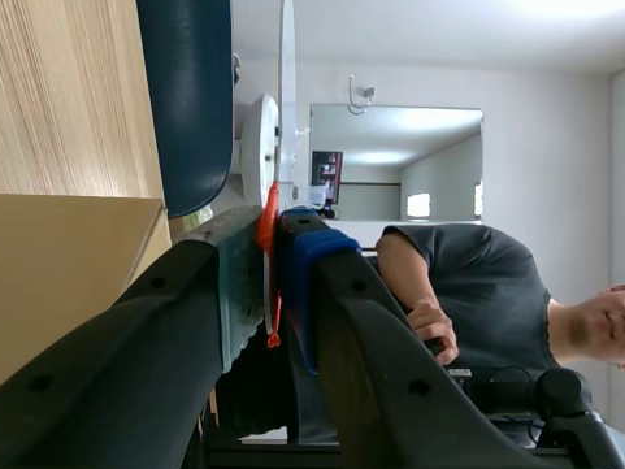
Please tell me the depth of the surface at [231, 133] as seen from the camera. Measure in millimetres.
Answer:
625
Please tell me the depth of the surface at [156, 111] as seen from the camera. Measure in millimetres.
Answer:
544
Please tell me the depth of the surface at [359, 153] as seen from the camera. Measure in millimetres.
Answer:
2873
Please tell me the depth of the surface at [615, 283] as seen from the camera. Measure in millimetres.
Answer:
2459
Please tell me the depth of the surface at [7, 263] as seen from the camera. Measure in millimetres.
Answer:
184
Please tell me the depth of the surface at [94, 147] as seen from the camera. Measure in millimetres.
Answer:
387
